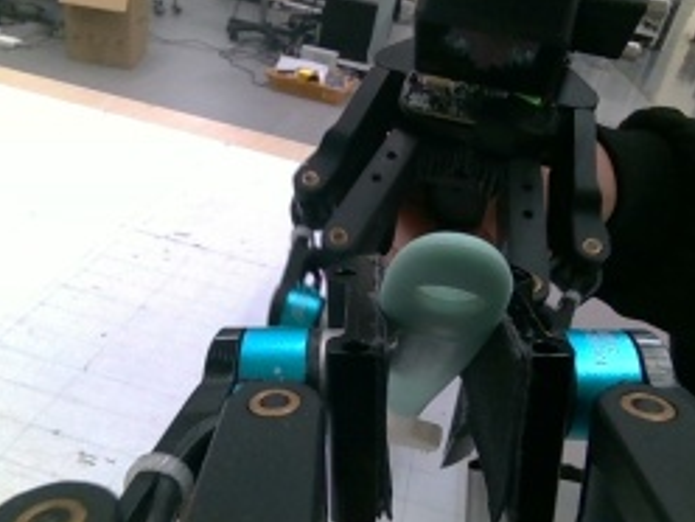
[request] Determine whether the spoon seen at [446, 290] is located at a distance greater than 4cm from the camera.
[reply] yes
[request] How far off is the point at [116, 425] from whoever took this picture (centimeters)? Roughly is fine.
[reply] 27cm
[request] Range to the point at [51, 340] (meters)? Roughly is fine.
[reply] 0.31m
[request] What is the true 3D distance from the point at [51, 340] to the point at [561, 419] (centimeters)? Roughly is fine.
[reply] 29cm
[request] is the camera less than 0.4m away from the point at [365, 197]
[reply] yes
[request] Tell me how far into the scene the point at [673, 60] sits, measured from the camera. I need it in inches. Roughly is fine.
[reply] 186in
